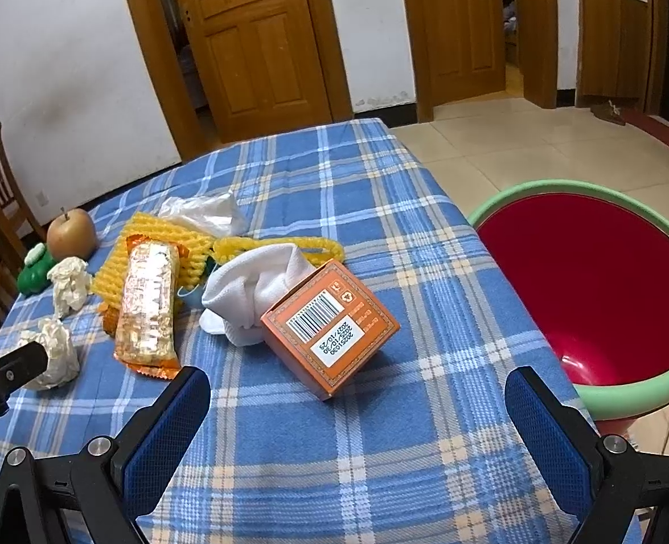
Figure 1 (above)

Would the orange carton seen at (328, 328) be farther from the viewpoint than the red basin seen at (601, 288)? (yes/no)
no
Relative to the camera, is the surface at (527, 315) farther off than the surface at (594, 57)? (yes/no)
no
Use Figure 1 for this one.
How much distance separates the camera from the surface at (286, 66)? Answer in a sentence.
The range from the camera to the surface at (286, 66) is 1.761 metres.
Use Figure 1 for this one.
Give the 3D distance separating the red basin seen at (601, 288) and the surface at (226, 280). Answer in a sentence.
The distance from the red basin seen at (601, 288) to the surface at (226, 280) is 0.387 metres.
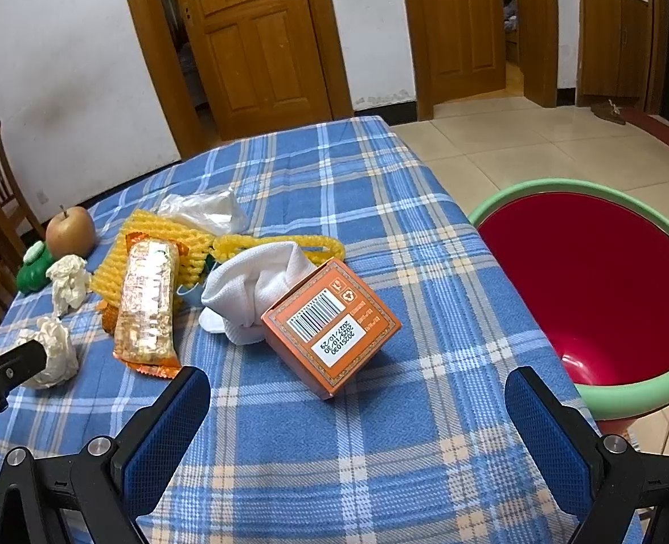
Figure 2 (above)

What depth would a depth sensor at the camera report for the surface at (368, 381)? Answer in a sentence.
The distance from the camera to the surface at (368, 381) is 0.177 metres.
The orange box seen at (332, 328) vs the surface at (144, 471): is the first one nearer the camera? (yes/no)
no
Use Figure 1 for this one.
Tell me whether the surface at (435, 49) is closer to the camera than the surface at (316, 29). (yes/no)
no
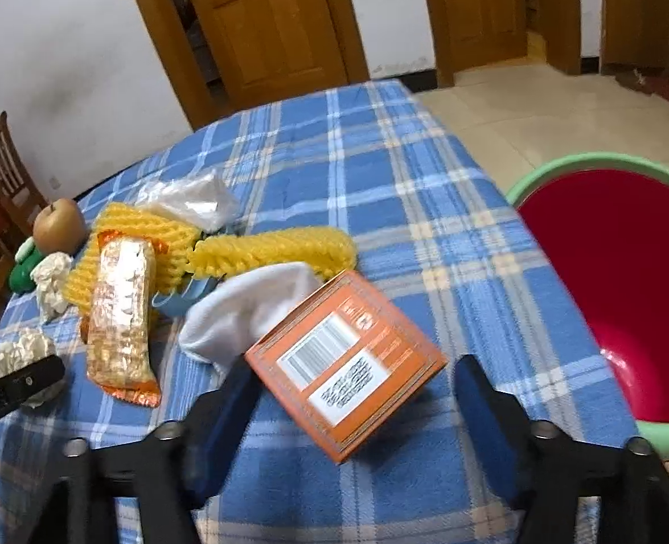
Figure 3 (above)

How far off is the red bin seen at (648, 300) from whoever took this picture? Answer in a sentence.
The red bin seen at (648, 300) is at a depth of 0.259 metres.
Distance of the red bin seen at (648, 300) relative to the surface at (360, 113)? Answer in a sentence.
The distance separating the surface at (360, 113) and the red bin seen at (648, 300) is roughly 0.364 metres.
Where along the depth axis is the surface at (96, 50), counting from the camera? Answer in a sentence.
The estimated depth of the surface at (96, 50) from the camera is 1.250 metres.
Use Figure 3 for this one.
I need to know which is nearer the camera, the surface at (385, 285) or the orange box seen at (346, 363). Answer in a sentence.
Measured from the camera, the closer of the surface at (385, 285) and the orange box seen at (346, 363) is the orange box seen at (346, 363).
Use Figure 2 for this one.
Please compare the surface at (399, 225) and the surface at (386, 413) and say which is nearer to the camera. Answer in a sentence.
Depth-wise, of the surface at (399, 225) and the surface at (386, 413), the nearer is the surface at (386, 413).
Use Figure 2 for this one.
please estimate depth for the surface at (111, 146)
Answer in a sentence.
The image puts the surface at (111, 146) at a depth of 1.641 metres.
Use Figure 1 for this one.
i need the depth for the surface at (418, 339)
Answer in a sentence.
Seen from the camera, the surface at (418, 339) lies at a depth of 0.191 metres.
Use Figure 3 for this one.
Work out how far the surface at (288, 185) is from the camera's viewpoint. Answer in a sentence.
The camera is separated from the surface at (288, 185) by 0.267 metres.
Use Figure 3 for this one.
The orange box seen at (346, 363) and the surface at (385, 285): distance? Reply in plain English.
Straight-line distance, the orange box seen at (346, 363) to the surface at (385, 285): 0.085 metres.
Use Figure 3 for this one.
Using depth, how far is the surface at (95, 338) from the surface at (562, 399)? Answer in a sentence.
The actual distance between the surface at (95, 338) and the surface at (562, 399) is close to 0.235 metres.
